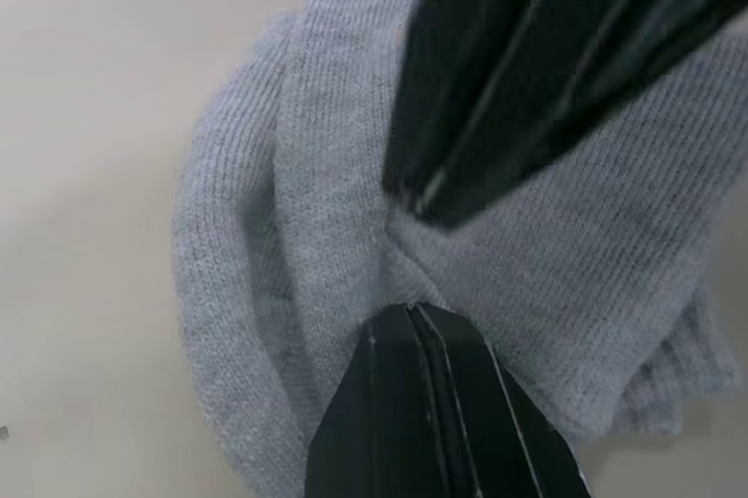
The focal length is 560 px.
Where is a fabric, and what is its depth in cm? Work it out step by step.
Position in the image: (577, 274)
Opposite edges: (174, 230), (710, 307)
Size in pixels = √((710 - 174)² + (307 - 230)²) = 542 px
Physical size ≈ 8.5 cm
Depth = focal length · physical size / size in pixels = 560 · 8.5 / 542 = 8.8 cm
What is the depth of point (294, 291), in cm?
9.7
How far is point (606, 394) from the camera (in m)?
0.085
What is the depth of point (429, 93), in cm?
6.8
